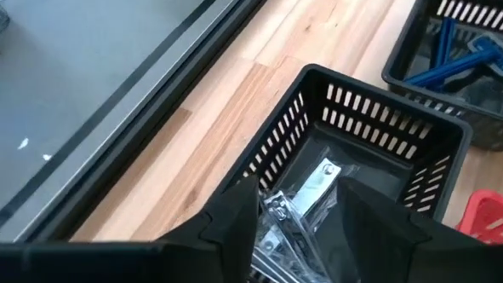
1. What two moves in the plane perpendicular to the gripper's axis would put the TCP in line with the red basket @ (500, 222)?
4.3 in right; 1.3 in down
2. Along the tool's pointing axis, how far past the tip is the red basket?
1.1 in
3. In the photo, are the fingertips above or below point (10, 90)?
below
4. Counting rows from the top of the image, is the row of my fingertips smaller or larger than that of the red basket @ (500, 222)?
smaller
